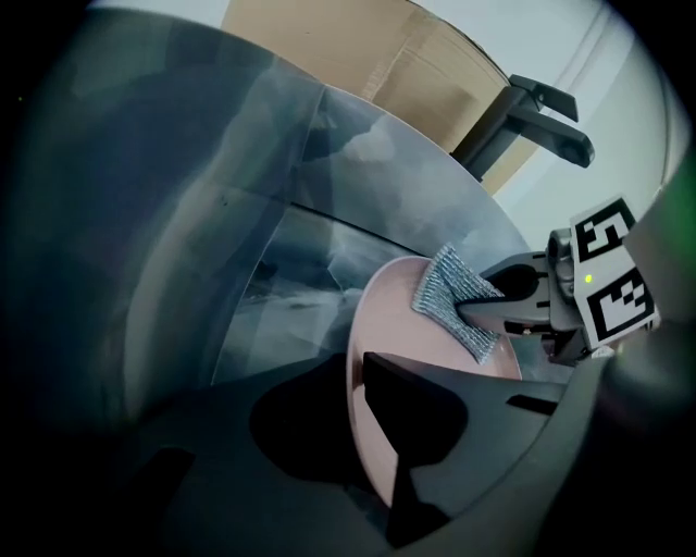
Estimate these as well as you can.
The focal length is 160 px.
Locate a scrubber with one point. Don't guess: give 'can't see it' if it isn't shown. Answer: (455, 293)
